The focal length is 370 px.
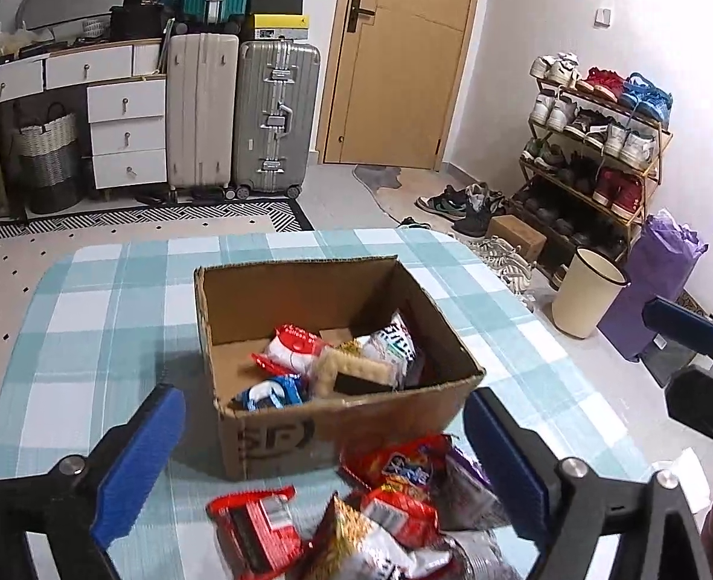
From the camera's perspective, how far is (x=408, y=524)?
23.2 centimetres

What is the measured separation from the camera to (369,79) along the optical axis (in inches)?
83.84

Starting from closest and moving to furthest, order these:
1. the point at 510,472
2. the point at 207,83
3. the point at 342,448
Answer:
1. the point at 510,472
2. the point at 342,448
3. the point at 207,83

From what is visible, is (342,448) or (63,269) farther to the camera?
(63,269)

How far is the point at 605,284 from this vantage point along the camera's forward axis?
4.068 ft

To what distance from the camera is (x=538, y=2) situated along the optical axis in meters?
1.654

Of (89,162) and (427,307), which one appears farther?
(89,162)

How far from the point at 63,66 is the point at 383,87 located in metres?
1.898

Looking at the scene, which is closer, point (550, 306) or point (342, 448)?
point (342, 448)

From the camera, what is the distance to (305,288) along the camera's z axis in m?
0.390

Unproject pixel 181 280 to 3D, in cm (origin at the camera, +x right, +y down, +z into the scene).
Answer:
(-24.1, -1.3, 47.6)

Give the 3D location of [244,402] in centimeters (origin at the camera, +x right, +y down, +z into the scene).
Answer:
(-10.2, 10.3, 32.0)

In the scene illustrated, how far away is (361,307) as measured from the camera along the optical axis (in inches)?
17.19

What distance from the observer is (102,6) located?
42.12 inches

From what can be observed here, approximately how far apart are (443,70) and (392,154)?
0.748 meters

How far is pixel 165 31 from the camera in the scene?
115.4 centimetres

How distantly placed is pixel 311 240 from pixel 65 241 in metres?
1.294

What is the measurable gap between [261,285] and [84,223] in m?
1.527

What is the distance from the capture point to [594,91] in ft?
4.237

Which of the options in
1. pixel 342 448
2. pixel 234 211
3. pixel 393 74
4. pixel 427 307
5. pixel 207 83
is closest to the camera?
pixel 342 448

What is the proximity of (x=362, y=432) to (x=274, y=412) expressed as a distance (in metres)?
0.086

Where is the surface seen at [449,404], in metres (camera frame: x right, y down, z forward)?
(0.080, 0.097, 0.300)

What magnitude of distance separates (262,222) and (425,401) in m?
1.482
